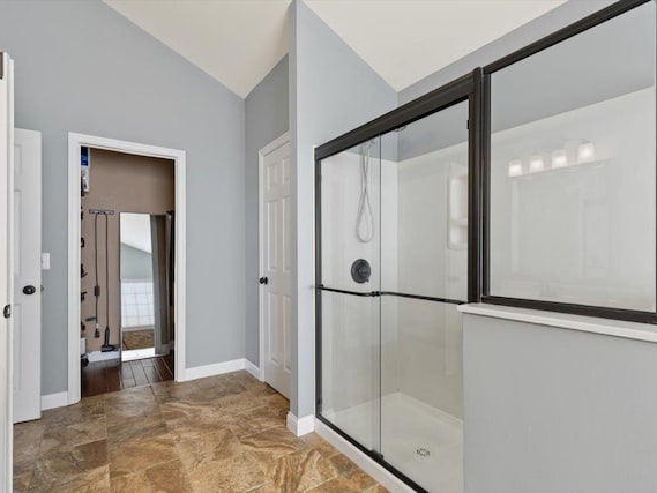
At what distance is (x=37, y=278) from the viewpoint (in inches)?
105

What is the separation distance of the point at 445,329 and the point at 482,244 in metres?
0.96

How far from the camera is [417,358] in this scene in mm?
2323

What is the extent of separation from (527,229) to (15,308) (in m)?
3.20

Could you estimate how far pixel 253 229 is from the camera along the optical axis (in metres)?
3.50

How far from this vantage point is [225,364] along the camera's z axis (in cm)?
354

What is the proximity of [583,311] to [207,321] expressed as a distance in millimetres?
3096

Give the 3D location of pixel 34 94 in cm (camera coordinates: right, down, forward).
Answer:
(-217, -112, 275)

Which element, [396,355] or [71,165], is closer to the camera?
[396,355]

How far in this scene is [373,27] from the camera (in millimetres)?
2525

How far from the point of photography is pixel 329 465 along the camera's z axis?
2026 mm

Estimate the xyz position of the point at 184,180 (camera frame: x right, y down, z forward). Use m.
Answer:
(-1.30, -0.60, 3.33)

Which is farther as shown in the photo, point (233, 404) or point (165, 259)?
point (165, 259)

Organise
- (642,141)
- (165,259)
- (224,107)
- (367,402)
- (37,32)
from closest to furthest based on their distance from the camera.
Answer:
(642,141), (367,402), (37,32), (224,107), (165,259)

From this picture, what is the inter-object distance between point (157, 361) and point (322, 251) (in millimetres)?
2595

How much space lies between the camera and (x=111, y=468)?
2027mm

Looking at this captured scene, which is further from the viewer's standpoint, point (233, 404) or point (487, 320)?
point (233, 404)

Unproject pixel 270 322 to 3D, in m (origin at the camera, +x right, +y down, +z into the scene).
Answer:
(-0.51, 0.68, 3.26)

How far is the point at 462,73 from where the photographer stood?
7.90ft

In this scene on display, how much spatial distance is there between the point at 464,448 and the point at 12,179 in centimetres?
215

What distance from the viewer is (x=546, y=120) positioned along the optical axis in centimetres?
147

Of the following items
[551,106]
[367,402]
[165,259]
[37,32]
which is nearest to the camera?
[551,106]

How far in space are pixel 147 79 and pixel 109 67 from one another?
0.28m
